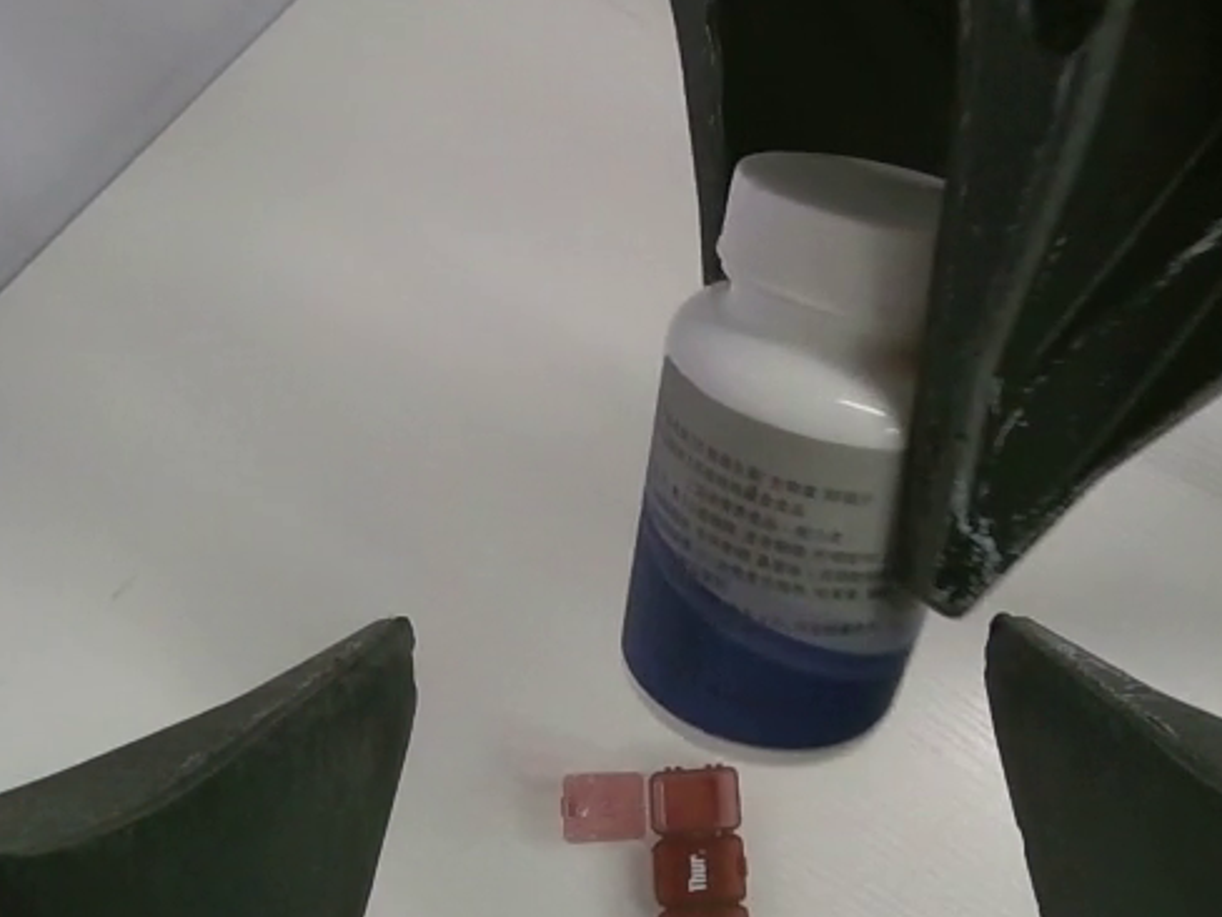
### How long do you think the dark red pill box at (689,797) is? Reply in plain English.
Probably 4 centimetres.

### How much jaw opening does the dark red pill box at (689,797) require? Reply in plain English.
Just about 3 centimetres.

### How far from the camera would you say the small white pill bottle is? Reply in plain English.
Somewhere near 15 centimetres.

